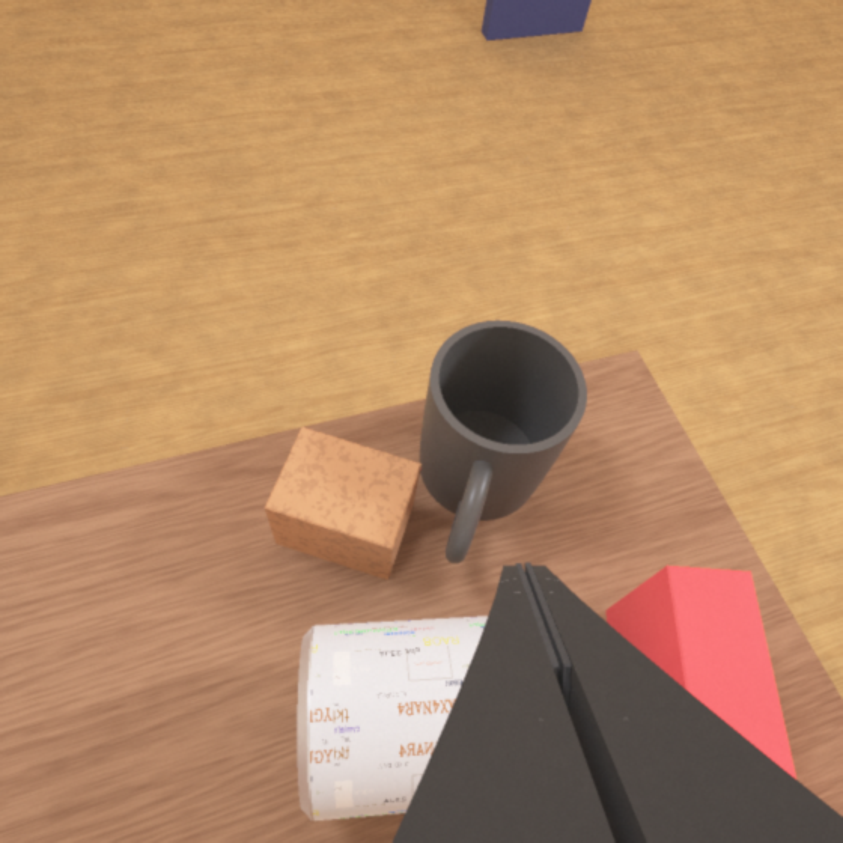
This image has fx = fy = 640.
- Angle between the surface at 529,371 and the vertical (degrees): 1°
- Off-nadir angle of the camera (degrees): 31°
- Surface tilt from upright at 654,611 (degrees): 0°
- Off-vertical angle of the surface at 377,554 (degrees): 0°
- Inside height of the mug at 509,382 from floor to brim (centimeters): 8cm
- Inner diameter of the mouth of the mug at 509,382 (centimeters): 7cm
